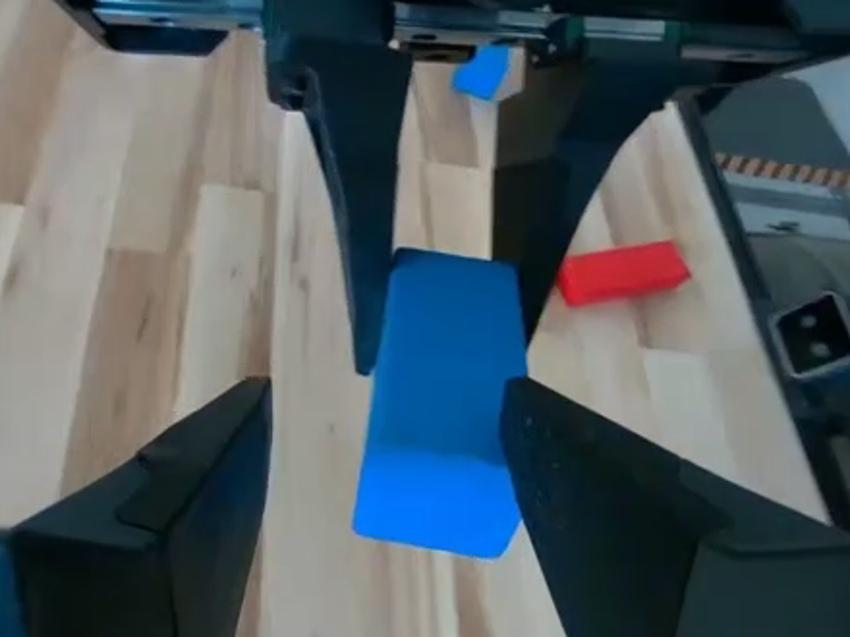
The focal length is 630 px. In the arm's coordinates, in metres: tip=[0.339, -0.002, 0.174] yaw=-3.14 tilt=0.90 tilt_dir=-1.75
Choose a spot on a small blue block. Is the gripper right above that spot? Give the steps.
Small blue block: at (468, 82)
Going straight down, the gripper lands at: (393, 418)
Gap right in the image ~ 0.122 m
Gap up in the image ~ 0.322 m
Image right, in the arm's axes = (cos(yaw), sin(yaw)) = (cos(-3.14), sin(-3.14)) = (-1.000, -0.002)
Image up, in the arm's axes = (-sin(yaw), cos(yaw)) = (0.002, -1.000)
Move = gap right * image right + gap up * image up = 0.122 * (-1.000, -0.002) + 0.322 * (0.002, -1.000) = (-0.121, -0.322) m
New position = tip + move = (0.339, -0.002) + (-0.121, -0.322) = (0.218, -0.324) m
Length of the move = sqrt((-0.121)**2 + (-0.322)**2) = 0.344 m
Lined up (within 0.02 m)? 0.344 >= 0.02, so no
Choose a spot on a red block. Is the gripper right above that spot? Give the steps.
Red block: at (628, 273)
Going straight down, the gripper lands at: (393, 418)
Gap right in the image ~ 0.209 m
Gap up in the image ~ 0.171 m
Image right, in the arm's axes = (cos(yaw), sin(yaw)) = (cos(-3.14), sin(-3.14)) = (-1.000, -0.002)
Image up, in the arm's axes = (-sin(yaw), cos(yaw)) = (0.002, -1.000)
Move = gap right * image right + gap up * image up = 0.209 * (-1.000, -0.002) + 0.171 * (0.002, -1.000) = (-0.209, -0.171) m
New position = tip + move = (0.339, -0.002) + (-0.209, -0.171) = (0.130, -0.173) m
Length of the move = sqrt((-0.209)**2 + (-0.171)**2) = 0.270 m
Lined up (within 0.02 m)? 0.270 >= 0.02, so no
